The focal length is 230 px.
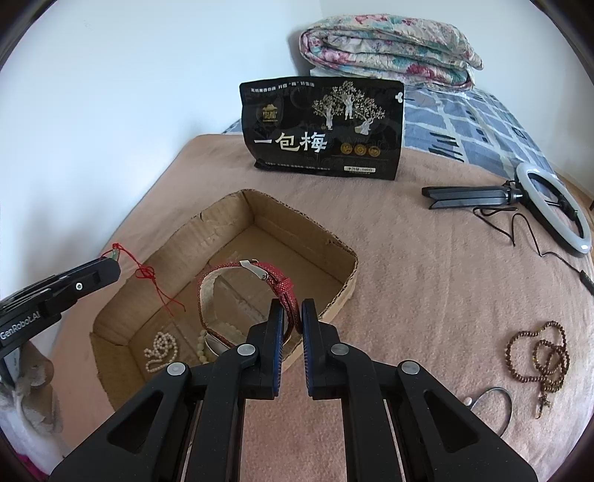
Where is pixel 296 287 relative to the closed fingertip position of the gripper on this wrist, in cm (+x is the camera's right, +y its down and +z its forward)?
(0.4, 0.5, 10.5)

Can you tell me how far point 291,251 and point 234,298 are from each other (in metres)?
0.08

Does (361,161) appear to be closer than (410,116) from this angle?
Yes

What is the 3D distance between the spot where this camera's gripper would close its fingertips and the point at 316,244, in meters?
0.10

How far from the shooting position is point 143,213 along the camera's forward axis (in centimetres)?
37.1

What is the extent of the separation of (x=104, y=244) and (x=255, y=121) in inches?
15.03

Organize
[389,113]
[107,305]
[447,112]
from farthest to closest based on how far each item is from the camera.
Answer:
[447,112] > [389,113] > [107,305]

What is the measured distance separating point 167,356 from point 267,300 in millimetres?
131

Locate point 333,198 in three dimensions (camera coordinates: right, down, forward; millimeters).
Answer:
(57, -66, 309)

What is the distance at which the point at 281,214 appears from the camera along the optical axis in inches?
9.34

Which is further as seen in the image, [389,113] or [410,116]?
[410,116]

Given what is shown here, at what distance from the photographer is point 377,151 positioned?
0.917ft

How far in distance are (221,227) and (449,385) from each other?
302 mm

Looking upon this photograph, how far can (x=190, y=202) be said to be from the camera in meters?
0.36

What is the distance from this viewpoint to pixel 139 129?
1.162 ft

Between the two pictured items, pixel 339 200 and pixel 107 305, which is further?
pixel 339 200

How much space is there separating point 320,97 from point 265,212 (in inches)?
6.87

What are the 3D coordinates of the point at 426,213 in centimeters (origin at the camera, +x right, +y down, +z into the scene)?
(18.1, -4.4, 26.7)

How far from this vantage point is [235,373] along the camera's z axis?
6.4cm

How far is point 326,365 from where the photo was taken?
0.241 ft

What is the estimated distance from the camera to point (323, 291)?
22.6 cm

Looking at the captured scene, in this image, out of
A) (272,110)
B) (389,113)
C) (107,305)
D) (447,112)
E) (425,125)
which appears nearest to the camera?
(107,305)

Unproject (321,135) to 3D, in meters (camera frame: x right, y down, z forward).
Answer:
(0.041, -0.156, 0.295)

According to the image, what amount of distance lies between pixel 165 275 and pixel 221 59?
59.9 centimetres

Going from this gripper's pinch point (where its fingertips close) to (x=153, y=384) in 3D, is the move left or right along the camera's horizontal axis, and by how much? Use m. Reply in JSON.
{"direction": "left", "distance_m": 0.046}

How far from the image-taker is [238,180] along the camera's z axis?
369 millimetres

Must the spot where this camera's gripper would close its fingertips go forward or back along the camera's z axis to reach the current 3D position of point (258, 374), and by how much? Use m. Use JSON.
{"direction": "back", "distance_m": 0.061}
